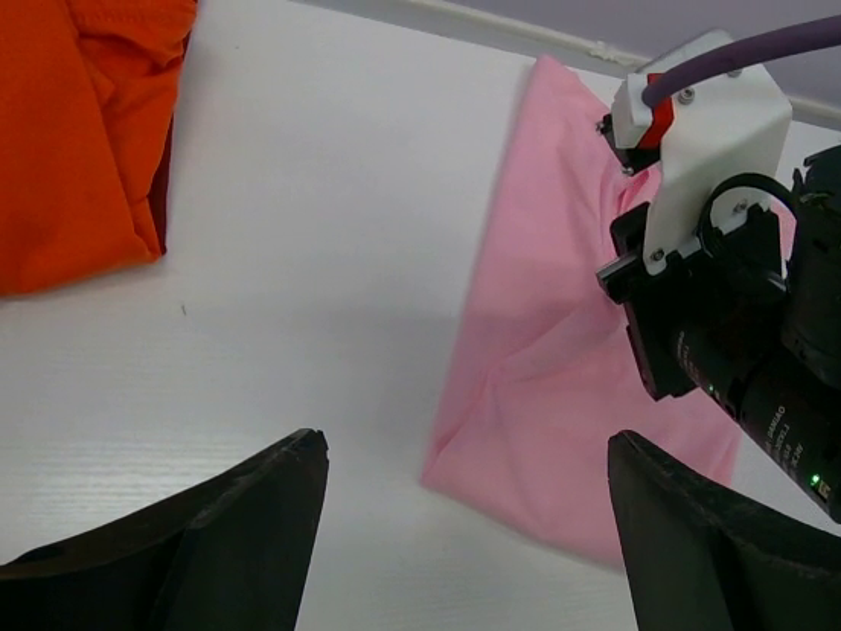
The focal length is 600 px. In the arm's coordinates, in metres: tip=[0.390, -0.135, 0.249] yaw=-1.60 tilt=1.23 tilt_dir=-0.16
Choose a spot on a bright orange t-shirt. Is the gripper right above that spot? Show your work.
Bright orange t-shirt: pixel (76, 137)
Where the gripper would land: (353, 515)
Offset right in the image ≈ -0.163 m
Offset up in the image ≈ 0.185 m
Image right, in the arm's axes = (cos(yaw), sin(yaw)) = (cos(-1.60), sin(-1.60)) = (-0.029, -1.000)
Image up, in the arm's axes = (-sin(yaw), cos(yaw)) = (1.000, -0.029)
Move = offset right * image right + offset up * image up = -0.163 * (-0.029, -1.000) + 0.185 * (1.000, -0.029) = (0.190, 0.158) m
New position = tip + move = (0.390, -0.135) + (0.190, 0.158) = (0.580, 0.023) m
Length of the move = sqrt(0.190^2 + 0.158^2) = 0.247 m
Lined up (within 0.02 m)? 0.247 >= 0.02, so no
